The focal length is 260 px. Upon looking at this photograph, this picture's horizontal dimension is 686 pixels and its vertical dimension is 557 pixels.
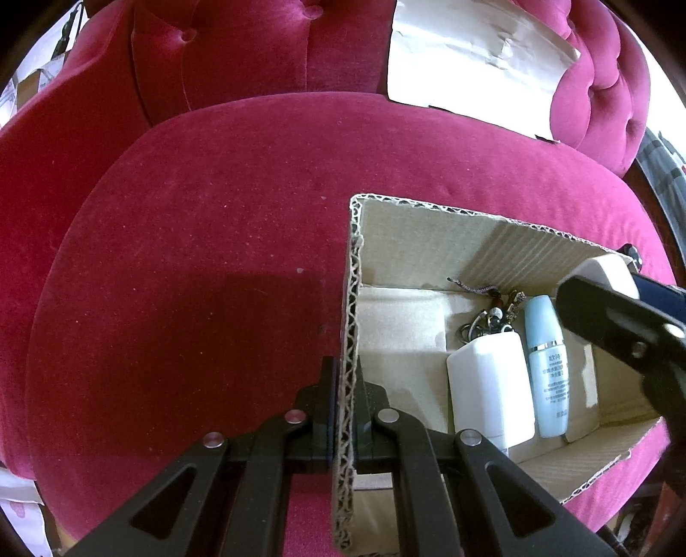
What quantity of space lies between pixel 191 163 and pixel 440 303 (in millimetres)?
250

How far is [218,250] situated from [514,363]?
0.586 ft

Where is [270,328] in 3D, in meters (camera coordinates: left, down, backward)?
(0.037, 0.018, -0.139)

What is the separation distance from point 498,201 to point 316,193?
0.16 metres

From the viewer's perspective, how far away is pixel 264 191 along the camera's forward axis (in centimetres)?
18.5

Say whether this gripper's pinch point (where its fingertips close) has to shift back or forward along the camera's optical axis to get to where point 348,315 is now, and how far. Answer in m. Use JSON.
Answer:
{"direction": "back", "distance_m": 0.056}

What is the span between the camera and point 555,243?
9.8 cm

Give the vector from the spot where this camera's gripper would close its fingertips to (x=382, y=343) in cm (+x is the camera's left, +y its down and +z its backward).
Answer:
(-2.3, -1.0, -0.6)

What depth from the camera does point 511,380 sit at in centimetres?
9.1

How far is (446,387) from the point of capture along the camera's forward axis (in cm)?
12.6

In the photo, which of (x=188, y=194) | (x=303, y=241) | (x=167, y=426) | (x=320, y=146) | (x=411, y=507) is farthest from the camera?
(x=320, y=146)

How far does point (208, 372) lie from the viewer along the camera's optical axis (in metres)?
0.13

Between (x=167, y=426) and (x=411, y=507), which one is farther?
(x=167, y=426)

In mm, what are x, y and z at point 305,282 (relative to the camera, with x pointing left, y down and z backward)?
(19, -7, -151)

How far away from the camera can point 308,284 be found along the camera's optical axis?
15.1 centimetres

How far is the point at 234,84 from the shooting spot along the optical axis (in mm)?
270

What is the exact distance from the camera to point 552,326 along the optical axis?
122 millimetres

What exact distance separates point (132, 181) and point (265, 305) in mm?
228

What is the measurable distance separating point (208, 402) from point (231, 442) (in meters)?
0.06

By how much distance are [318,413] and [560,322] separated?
155 millimetres

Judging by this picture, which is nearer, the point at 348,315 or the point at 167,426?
the point at 348,315

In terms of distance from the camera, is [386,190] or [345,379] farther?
[386,190]

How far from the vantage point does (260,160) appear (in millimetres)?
202

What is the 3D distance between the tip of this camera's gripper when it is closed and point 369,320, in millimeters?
30

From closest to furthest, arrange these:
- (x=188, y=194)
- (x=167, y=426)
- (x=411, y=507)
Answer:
(x=411, y=507)
(x=167, y=426)
(x=188, y=194)

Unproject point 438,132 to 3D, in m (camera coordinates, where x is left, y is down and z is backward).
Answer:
(-0.110, -0.180, -0.235)

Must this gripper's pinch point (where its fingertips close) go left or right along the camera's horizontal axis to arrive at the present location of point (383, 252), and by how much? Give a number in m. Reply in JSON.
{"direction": "right", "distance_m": 0.021}
